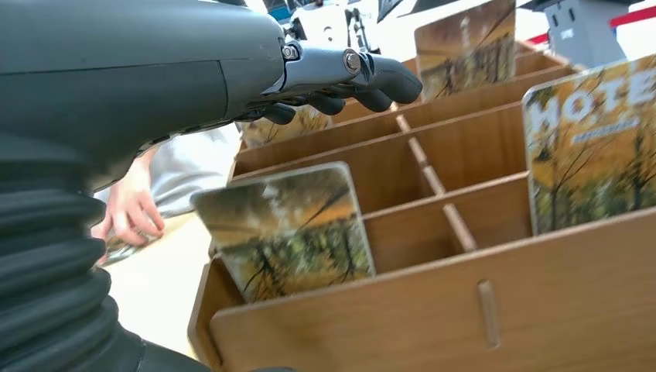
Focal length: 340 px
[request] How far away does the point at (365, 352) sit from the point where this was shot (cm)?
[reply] 11.8 centimetres, roughly.
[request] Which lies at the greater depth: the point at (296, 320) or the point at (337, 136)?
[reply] Farther: the point at (337, 136)
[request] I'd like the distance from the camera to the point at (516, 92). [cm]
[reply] Close to 19.0 centimetres.
